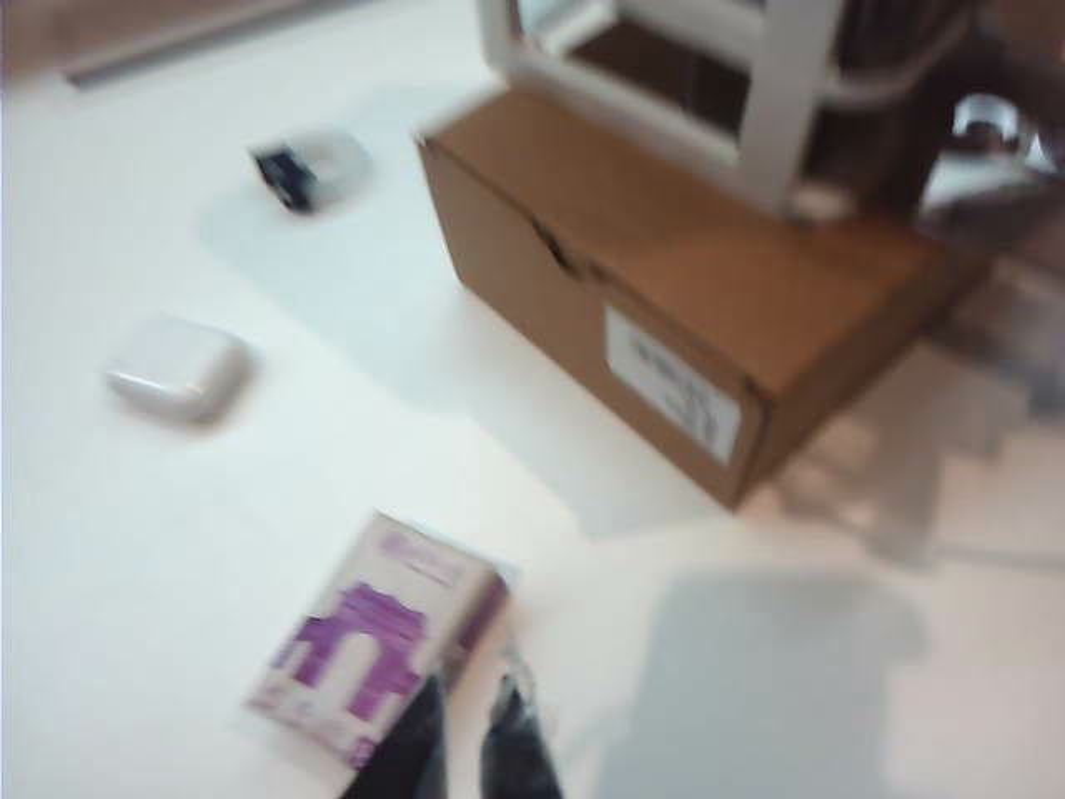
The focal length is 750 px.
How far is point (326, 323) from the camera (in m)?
0.356
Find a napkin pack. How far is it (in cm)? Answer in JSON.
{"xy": [375, 635], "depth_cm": 24.7}
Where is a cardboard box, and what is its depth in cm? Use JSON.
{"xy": [668, 302], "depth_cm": 23.6}
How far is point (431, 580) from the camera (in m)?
0.256
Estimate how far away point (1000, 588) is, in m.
0.269
